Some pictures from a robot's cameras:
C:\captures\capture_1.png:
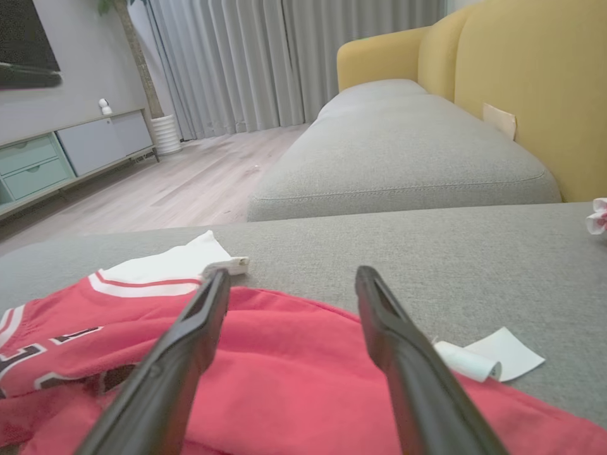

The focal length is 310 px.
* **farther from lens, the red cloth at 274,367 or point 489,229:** Point 489,229
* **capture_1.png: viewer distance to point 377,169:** 22.9 in
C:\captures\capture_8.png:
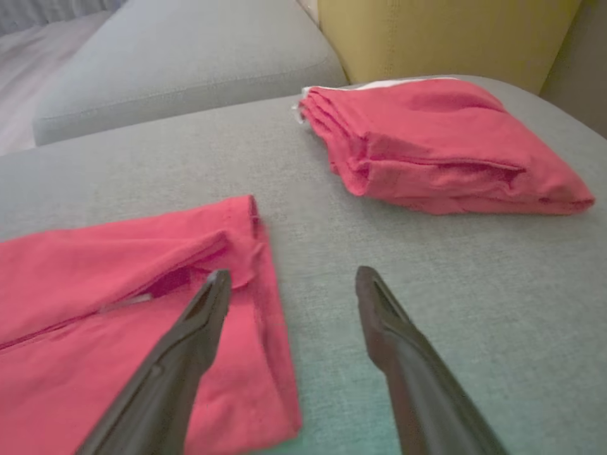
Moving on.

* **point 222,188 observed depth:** 9.0 in
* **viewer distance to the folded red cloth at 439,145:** 7.3 in
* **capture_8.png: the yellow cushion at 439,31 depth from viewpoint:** 17.5 in
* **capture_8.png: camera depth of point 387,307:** 3.4 in
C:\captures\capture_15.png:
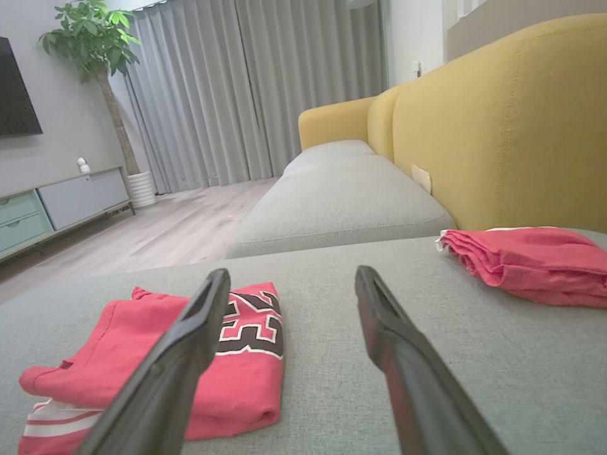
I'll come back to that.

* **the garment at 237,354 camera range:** 9.5 in
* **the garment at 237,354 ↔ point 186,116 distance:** 163.0 in
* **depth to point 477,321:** 11.1 in
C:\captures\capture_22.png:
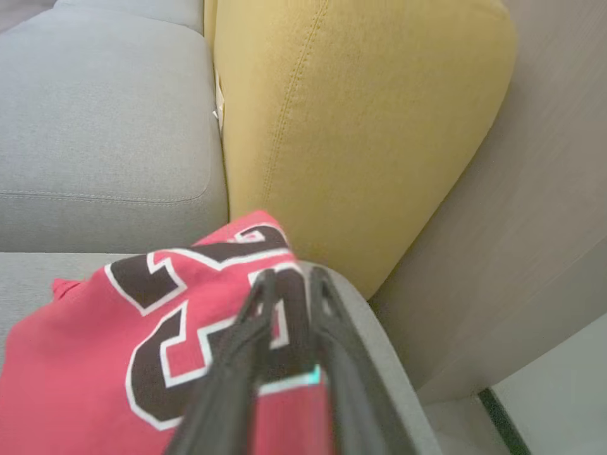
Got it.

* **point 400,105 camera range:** 13.6 in
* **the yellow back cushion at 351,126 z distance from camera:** 13.8 in
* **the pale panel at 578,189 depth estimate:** 13.1 in
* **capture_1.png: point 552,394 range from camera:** 5.5 in
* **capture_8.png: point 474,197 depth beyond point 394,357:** 4.7 in
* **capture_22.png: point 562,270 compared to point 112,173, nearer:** Point 562,270
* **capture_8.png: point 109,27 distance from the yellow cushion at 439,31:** 29.3 in
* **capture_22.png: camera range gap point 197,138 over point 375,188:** 7.9 in
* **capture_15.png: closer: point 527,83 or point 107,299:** Point 107,299
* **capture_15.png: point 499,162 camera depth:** 23.1 in
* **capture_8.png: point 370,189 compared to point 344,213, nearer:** Point 370,189
